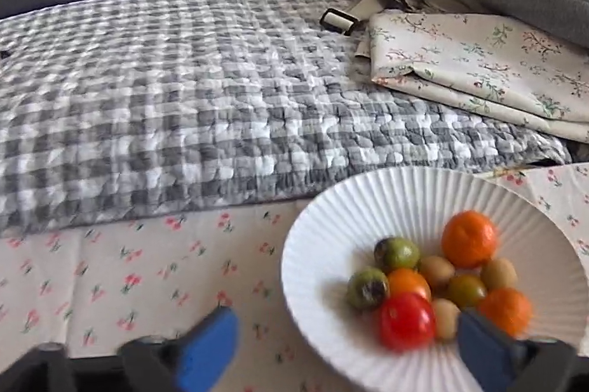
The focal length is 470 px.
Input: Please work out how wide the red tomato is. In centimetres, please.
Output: Approx. 3.5 centimeters.
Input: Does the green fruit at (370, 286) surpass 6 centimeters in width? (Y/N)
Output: N.
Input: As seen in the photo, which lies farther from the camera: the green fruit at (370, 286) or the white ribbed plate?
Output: The white ribbed plate.
